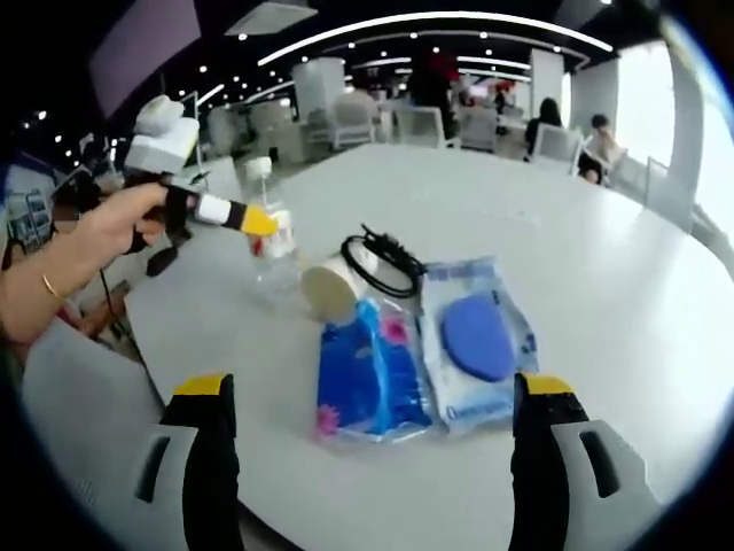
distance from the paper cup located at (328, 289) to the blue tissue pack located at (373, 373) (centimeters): 10
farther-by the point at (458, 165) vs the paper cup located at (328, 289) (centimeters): 46
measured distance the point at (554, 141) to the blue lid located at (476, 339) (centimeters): 209
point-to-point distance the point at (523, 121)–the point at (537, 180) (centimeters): 504
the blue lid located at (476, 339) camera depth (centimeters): 22
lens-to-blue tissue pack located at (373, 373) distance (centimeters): 19
